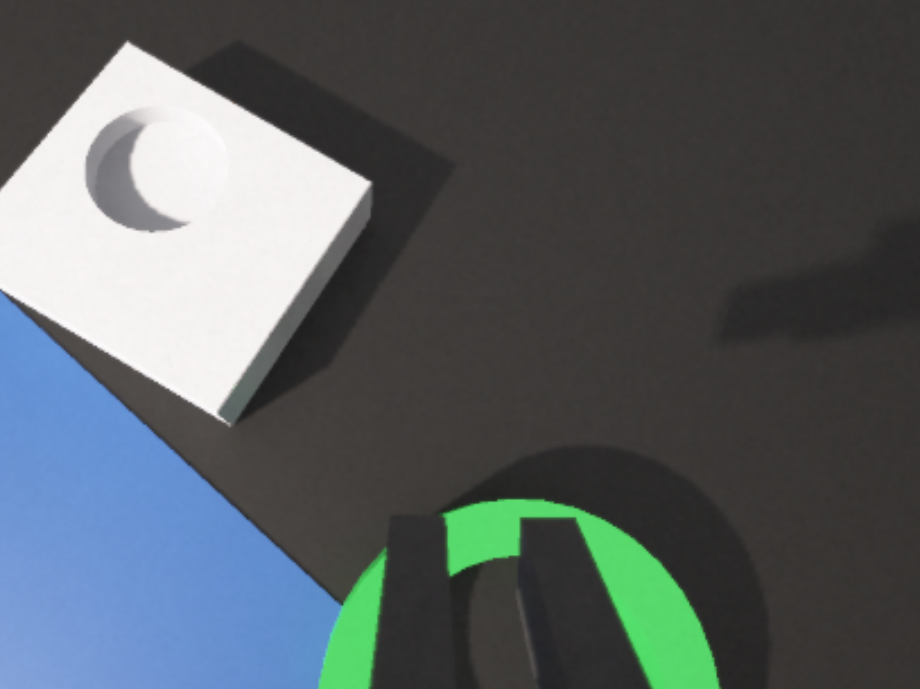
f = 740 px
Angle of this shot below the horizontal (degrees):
74
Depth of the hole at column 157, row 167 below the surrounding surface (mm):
9
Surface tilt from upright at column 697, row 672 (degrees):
90
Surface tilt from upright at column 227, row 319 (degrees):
90
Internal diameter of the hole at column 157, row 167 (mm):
40
